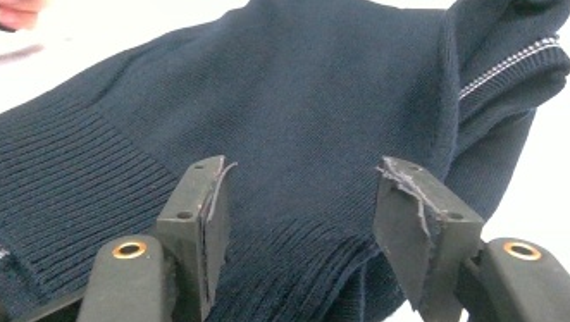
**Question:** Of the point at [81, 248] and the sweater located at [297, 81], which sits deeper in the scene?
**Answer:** The sweater located at [297, 81].

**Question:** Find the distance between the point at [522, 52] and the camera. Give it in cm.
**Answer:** About 21.0 cm.

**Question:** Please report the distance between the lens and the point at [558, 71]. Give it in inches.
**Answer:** About 8.0 in.

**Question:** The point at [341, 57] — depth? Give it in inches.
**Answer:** About 10.1 in.

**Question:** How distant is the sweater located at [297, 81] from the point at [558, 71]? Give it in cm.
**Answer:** About 14.2 cm.

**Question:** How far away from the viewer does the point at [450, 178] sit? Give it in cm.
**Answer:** About 19.4 cm.

